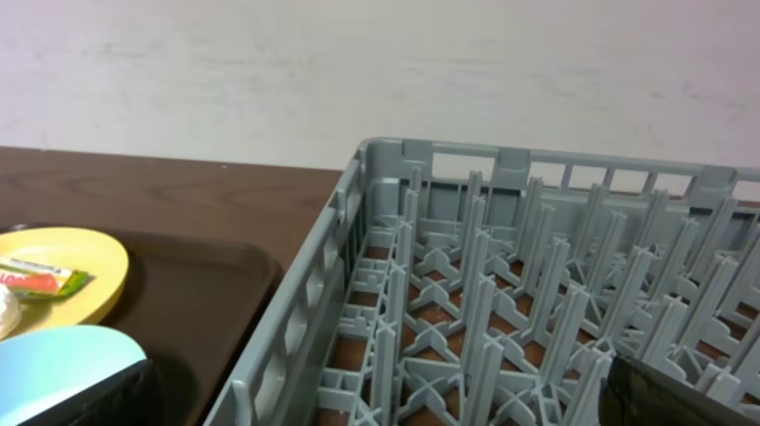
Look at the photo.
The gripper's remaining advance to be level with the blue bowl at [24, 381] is 12.9 centimeters.
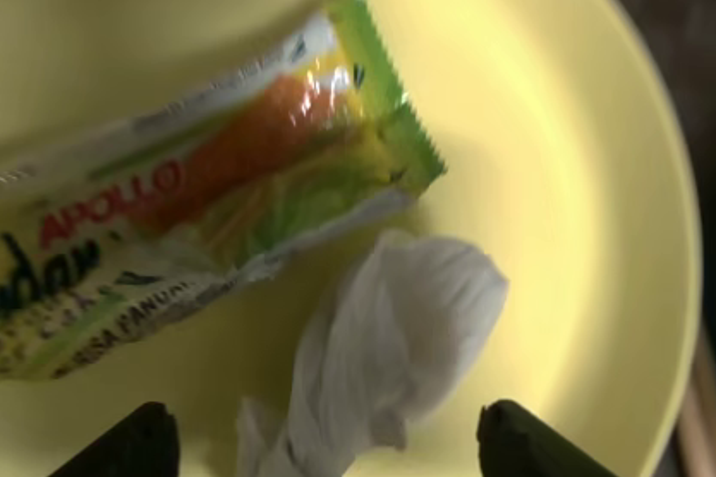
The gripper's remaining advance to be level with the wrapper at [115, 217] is 3.7 centimeters.
